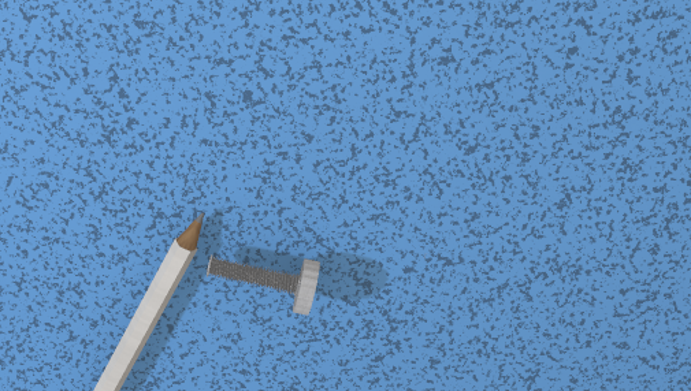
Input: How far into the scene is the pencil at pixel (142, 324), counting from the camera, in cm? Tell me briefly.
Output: The pencil at pixel (142, 324) appears at a camera distance of 35.6cm.
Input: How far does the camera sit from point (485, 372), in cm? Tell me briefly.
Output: Seen from the camera, point (485, 372) lies at a depth of 37.2cm.
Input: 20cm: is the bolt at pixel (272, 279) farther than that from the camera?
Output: yes
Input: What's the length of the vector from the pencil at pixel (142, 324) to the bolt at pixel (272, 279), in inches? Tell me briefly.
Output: As the crow flies, the pencil at pixel (142, 324) to the bolt at pixel (272, 279) is 2.1in.
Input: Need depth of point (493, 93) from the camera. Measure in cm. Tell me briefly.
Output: Point (493, 93) lies at roughly 32.4cm from the camera.
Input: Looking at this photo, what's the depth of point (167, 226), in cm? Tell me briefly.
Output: Point (167, 226) lies at roughly 34.8cm from the camera.
